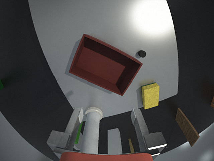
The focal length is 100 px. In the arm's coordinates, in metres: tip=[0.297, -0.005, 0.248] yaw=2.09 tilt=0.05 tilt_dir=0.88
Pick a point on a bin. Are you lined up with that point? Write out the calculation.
Bin: pixel (104, 65)
Spot straight below the gripper: (106, 62)
Error right in the picture: about -0.008 m
Error up in the picture: about -0.013 m
Picture right, in the arm's axes = (cos(yaw), sin(yaw)) = (cos(2.09), sin(2.09)) = (-0.496, 0.868)
Picture up, in the arm's axes = (-sin(yaw), cos(yaw)) = (-0.868, -0.496)
Move = error right * picture right + error up * picture up = -0.008 * (-0.496, 0.868) + (-0.013) * (-0.868, -0.496) = (0.015, 0.000) m
New position = tip + move = (0.297, -0.005) + (0.015, 0.000) = (0.312, -0.005) m
Length of the move = sqrt(0.015^2 + 0.000^2) = 0.015 m
Lined up (within 0.02 m)? 0.015 < 0.02, so yes
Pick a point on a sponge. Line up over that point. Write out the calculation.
Sponge: pixel (150, 95)
Spot straight below the gripper: (106, 62)
Error right in the picture: about 0.189 m
Error up in the picture: about -0.130 m
Picture right, in the arm's axes = (cos(yaw), sin(yaw)) = (cos(2.09), sin(2.09)) = (-0.496, 0.868)
Picture up, in the arm's axes = (-sin(yaw), cos(yaw)) = (-0.868, -0.496)
Move = error right * picture right + error up * picture up = 0.189 * (-0.496, 0.868) + (-0.130) * (-0.868, -0.496) = (0.019, 0.229) m
New position = tip + move = (0.297, -0.005) + (0.019, 0.229) = (0.316, 0.224) m
Length of the move = sqrt(0.019^2 + 0.229^2) = 0.230 m
Lined up already (within 0.02 m)? 0.230 >= 0.02, so no
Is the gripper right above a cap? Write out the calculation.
Cap: pixel (142, 53)
Spot straight below the gripper: (106, 62)
Error right in the picture: about 0.130 m
Error up in the picture: about 0.040 m
Picture right, in the arm's axes = (cos(yaw), sin(yaw)) = (cos(2.09), sin(2.09)) = (-0.496, 0.868)
Picture up, in the arm's axes = (-sin(yaw), cos(yaw)) = (-0.868, -0.496)
Move = error right * picture right + error up * picture up = 0.130 * (-0.496, 0.868) + 0.040 * (-0.868, -0.496) = (-0.099, 0.093) m
New position = tip + move = (0.297, -0.005) + (-0.099, 0.093) = (0.198, 0.088) m
Length of the move = sqrt((-0.099)^2 + 0.093^2) = 0.136 m
Lined up (within 0.02 m)? 0.136 >= 0.02, so no
